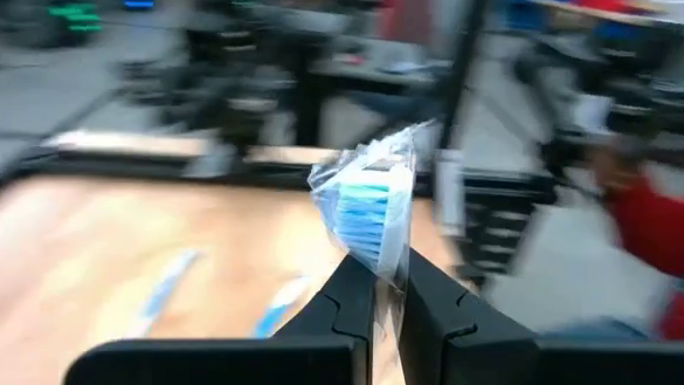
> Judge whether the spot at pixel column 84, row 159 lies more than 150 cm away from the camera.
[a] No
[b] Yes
a
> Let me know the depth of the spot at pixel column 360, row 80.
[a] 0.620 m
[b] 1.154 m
b
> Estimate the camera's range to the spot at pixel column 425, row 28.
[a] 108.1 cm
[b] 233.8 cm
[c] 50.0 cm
b
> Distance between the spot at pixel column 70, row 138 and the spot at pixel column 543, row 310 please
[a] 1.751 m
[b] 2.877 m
a
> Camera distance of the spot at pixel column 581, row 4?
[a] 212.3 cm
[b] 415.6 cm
b
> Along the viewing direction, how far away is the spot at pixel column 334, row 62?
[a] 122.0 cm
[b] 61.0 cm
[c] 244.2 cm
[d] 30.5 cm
a
